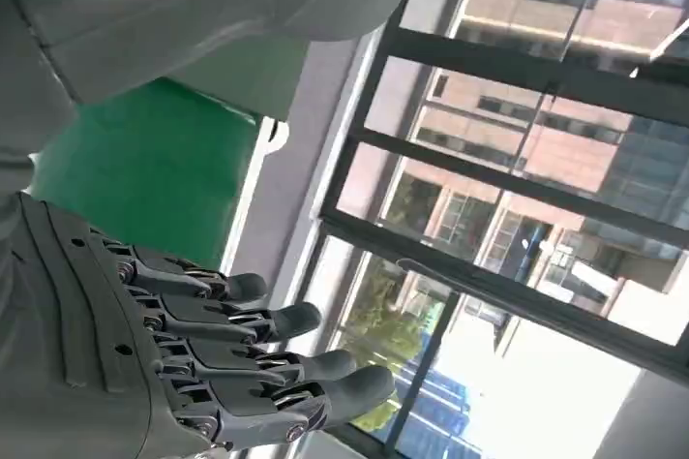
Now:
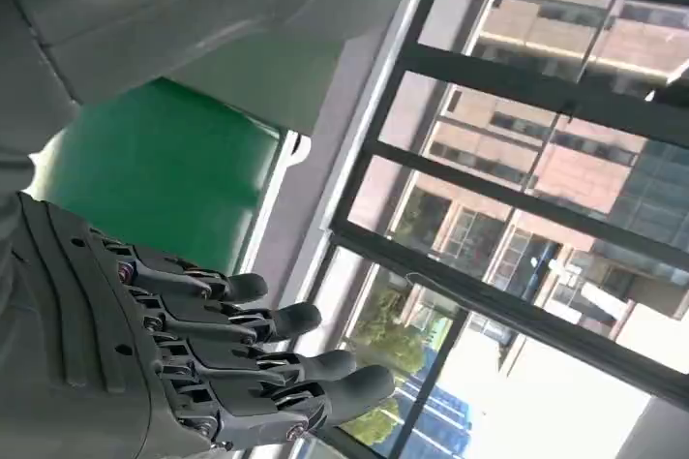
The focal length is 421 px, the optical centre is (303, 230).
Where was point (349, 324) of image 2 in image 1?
[344, 313]
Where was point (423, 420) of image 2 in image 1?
[421, 404]
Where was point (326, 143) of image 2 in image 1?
[311, 132]
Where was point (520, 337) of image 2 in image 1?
[514, 318]
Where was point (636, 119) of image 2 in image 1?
[620, 96]
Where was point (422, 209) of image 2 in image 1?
[412, 196]
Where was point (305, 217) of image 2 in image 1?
[292, 207]
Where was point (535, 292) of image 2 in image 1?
[527, 274]
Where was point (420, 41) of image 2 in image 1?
[402, 25]
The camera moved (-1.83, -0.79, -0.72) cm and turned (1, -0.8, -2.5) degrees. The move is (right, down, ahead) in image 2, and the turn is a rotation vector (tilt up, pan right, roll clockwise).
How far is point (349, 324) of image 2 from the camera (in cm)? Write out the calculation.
Match in image 1: (344, 313)
Lens distortion: small
Corrected for the turn = (344, 313) rotated by (-1, 0.8, 2.5) degrees = (346, 323)
Shift in x = 346 - 349 = -3 px, too small to triangulate
Estimated depth: about 260.5 cm
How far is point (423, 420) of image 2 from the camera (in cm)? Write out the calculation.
Match in image 1: (421, 404)
Lens distortion: small
Corrected for the turn = (421, 404) rotated by (-1, 0.8, 2.5) degrees = (420, 419)
Shift in x = 420 - 423 = -3 px, too small to triangulate
Estimated depth: about 240.8 cm
